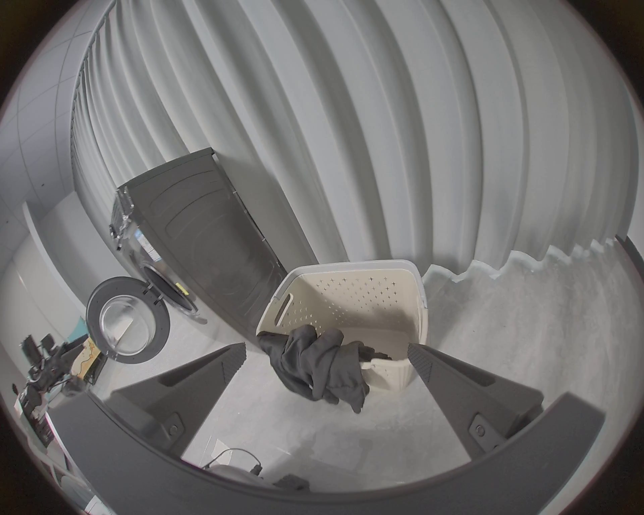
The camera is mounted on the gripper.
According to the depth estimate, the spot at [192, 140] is 59 cm from the camera.
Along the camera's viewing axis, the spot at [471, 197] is 45 cm out.
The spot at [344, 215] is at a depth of 67 cm.
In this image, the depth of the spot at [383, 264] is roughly 44 cm.
